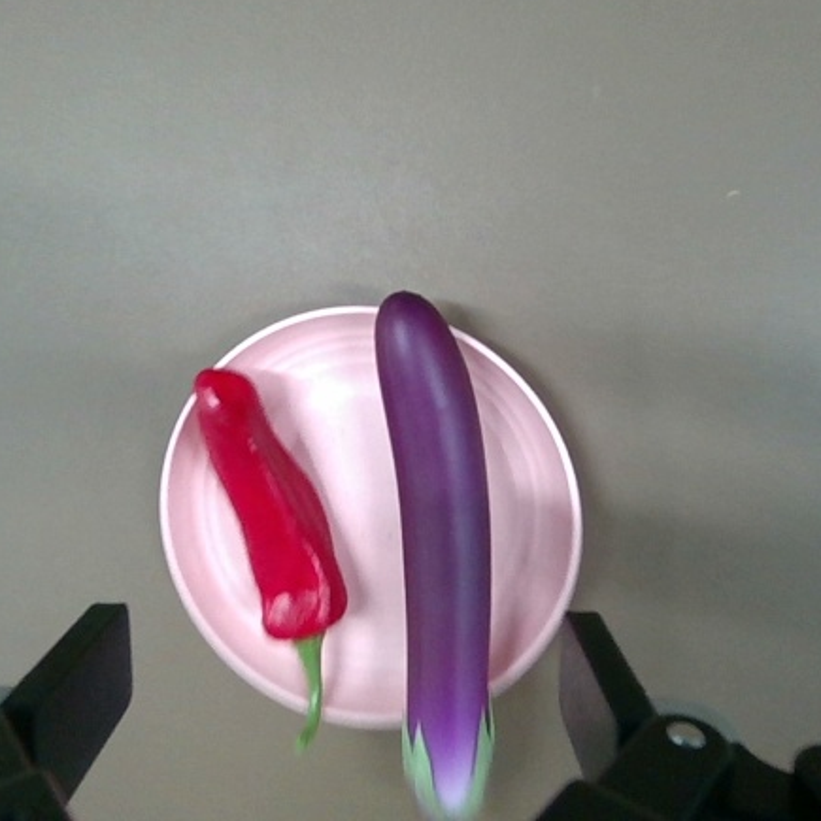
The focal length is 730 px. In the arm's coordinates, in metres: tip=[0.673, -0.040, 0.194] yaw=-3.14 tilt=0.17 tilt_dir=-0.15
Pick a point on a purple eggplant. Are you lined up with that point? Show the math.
Purple eggplant: at (435, 429)
Spot straight below the gripper: (426, 506)
Error right in the picture ~ 0.004 m
Error up in the picture ~ 0.032 m
Picture right, in the arm's axes = (cos(yaw), sin(yaw)) = (cos(-3.14), sin(-3.14)) = (-1.000, -0.002)
Picture up, in the arm's axes = (-sin(yaw), cos(yaw)) = (0.002, -1.000)
Move = error right * picture right + error up * picture up = 0.004 * (-1.000, -0.002) + 0.032 * (0.002, -1.000) = (-0.004, -0.032) m
New position = tip + move = (0.673, -0.040) + (-0.004, -0.032) = (0.669, -0.072) m
Distance to move = sqrt((-0.004)**2 + (-0.032)**2) = 0.032 m
Lined up (within 0.02 m)? 0.032 >= 0.02, so no
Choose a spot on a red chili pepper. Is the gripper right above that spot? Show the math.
Red chili pepper: at (270, 491)
Spot straight below the gripper: (426, 506)
Error right in the picture ~ -0.072 m
Error up in the picture ~ 0.001 m
Picture right, in the arm's axes = (cos(yaw), sin(yaw)) = (cos(-3.14), sin(-3.14)) = (-1.000, -0.002)
Picture up, in the arm's axes = (-sin(yaw), cos(yaw)) = (0.002, -1.000)
Move = error right * picture right + error up * picture up = -0.072 * (-1.000, -0.002) + 0.001 * (0.002, -1.000) = (0.072, -0.001) m
New position = tip + move = (0.673, -0.040) + (0.072, -0.001) = (0.745, -0.041) m
Distance to move = sqrt(0.072**2 + (-0.001)**2) = 0.072 m
Lined up (within 0.02 m)? 0.072 >= 0.02, so no
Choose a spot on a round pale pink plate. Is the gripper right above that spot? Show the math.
Round pale pink plate: at (308, 363)
Spot straight below the gripper: (426, 506)
Error right in the picture ~ -0.063 m
Error up in the picture ~ 0.057 m
Picture right, in the arm's axes = (cos(yaw), sin(yaw)) = (cos(-3.14), sin(-3.14)) = (-1.000, -0.002)
Picture up, in the arm's axes = (-sin(yaw), cos(yaw)) = (0.002, -1.000)
Move = error right * picture right + error up * picture up = -0.063 * (-1.000, -0.002) + 0.057 * (0.002, -1.000) = (0.063, -0.057) m
New position = tip + move = (0.673, -0.040) + (0.063, -0.057) = (0.736, -0.097) m
Distance to move = sqrt(0.063**2 + (-0.057)**2) = 0.085 m
Lined up (within 0.02 m)? 0.085 >= 0.02, so no
